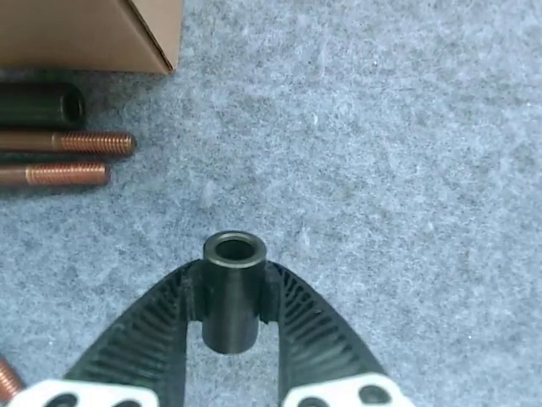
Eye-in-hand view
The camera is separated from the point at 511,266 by 15cm.
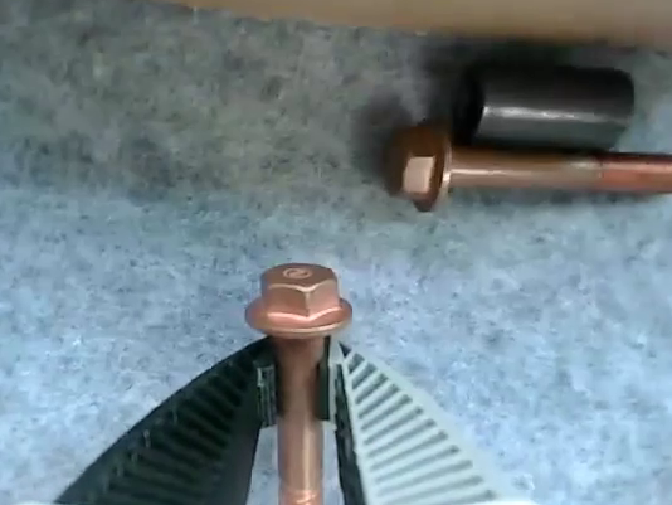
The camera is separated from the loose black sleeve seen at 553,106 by 12cm.
